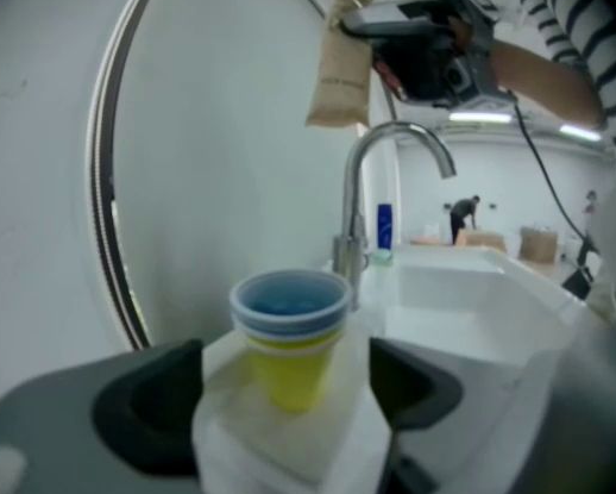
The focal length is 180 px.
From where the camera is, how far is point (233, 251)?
12.56 inches

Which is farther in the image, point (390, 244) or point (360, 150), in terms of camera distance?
point (390, 244)

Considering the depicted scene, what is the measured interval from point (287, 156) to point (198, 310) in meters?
0.435

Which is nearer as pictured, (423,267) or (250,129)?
(250,129)

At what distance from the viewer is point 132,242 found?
6.62 inches

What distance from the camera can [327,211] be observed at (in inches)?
27.90

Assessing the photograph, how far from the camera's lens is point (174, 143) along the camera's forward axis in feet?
0.683

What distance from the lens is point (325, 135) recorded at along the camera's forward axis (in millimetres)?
705

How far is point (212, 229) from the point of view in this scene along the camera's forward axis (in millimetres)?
278

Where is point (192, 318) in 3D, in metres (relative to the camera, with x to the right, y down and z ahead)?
(-0.184, 0.115, 0.240)

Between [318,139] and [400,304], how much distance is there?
0.639 m

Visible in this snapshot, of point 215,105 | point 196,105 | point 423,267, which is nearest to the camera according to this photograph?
point 196,105

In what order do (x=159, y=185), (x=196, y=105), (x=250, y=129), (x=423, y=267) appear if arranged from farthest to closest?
(x=423, y=267) → (x=250, y=129) → (x=196, y=105) → (x=159, y=185)

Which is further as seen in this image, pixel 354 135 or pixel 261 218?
pixel 354 135

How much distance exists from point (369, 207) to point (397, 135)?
130.6cm

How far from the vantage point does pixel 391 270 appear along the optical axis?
0.476m

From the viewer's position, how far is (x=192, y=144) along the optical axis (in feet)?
0.769

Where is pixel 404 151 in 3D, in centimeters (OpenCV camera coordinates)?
(226.8, -218.9, 369.7)

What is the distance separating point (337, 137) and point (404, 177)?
3.795m

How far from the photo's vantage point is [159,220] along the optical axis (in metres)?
0.201

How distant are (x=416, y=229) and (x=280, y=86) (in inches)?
170.52

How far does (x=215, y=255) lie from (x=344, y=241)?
0.215 meters

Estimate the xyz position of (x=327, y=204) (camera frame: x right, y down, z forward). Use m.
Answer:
(0.079, -0.170, 0.707)
